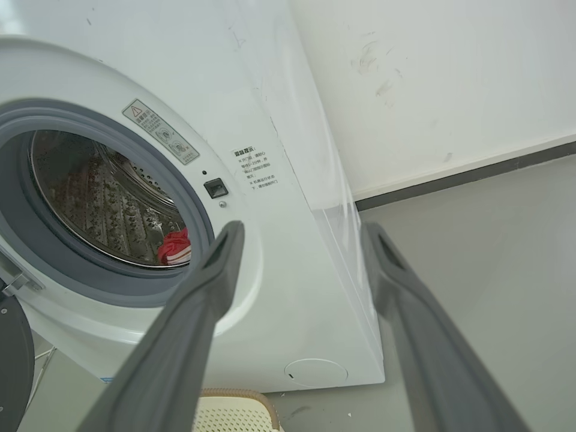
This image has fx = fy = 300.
The depth of the spot at 507,129 is 81.5 centimeters.
From the viewpoint of this photo, the spot at 114,282 is 53.3 centimeters away.
In this image, the depth of the spot at 554,29 is roughly 66.4 centimeters.
